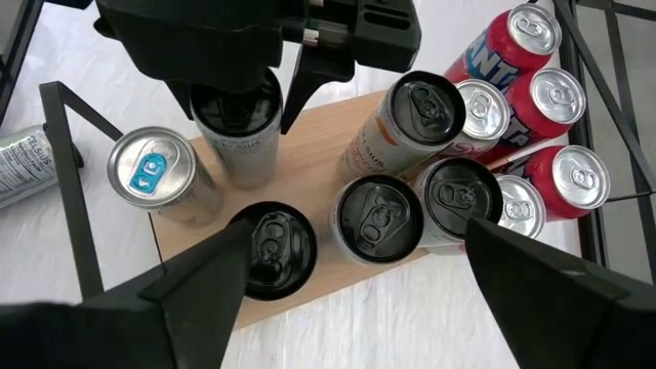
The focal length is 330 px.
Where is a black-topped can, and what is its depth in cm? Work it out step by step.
Pixel: (283, 259)
Endpoints: (267, 202), (286, 295)
Size in the image = sqrt((286 - 267)^2 + (295 - 202)^2) = 95 px
Physical size: about 5.4 cm
Depth = focal length * physical size / size in the image = 330 * 5.4 / 95 = 18.8 cm
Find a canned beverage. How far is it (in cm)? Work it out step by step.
Pixel: (158, 174)
Endpoints: (153, 210), (183, 138)
Size in the image = sqrt((183 - 153)^2 + (210 - 138)^2) = 78 px
Physical size: about 5.1 cm
Depth = focal length * physical size / size in the image = 330 * 5.1 / 78 = 21.6 cm
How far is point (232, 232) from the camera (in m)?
0.094
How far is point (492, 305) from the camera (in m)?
0.091
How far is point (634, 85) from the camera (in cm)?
60.1
